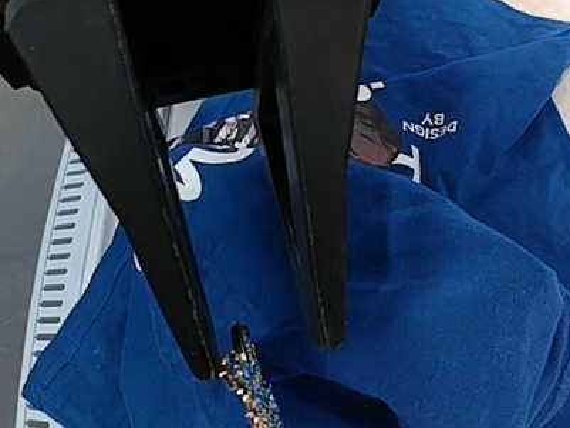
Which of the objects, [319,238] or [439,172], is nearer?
[319,238]

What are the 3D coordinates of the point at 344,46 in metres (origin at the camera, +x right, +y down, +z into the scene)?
(0.011, -0.030, 0.082)

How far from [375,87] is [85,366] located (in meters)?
0.233

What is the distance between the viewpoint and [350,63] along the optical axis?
83 millimetres

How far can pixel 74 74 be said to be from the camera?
0.245 ft

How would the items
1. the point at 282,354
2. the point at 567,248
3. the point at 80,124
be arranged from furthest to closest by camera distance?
the point at 567,248, the point at 282,354, the point at 80,124

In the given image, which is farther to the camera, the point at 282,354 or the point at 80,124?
the point at 282,354

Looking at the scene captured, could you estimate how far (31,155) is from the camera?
13.43 inches

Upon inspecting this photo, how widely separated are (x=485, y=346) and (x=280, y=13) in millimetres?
96

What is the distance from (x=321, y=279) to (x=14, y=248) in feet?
0.950

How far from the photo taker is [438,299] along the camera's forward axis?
120mm

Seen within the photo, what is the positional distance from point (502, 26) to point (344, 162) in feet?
1.010

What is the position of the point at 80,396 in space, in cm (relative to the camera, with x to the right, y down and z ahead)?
(-11.2, 9.9, 23.6)

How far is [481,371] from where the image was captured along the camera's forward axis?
0.383ft

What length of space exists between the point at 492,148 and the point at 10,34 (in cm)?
25.6

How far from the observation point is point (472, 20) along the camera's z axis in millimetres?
327

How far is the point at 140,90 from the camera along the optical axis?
0.081 metres

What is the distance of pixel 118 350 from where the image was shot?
246 millimetres

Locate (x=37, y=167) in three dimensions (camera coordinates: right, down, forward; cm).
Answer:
(-18.8, -3.7, 33.4)

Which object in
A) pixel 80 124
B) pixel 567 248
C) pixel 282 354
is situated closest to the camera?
pixel 80 124

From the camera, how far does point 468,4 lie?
1.103 feet

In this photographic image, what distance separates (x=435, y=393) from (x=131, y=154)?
0.092m

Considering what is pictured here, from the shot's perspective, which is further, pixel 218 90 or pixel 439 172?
pixel 439 172
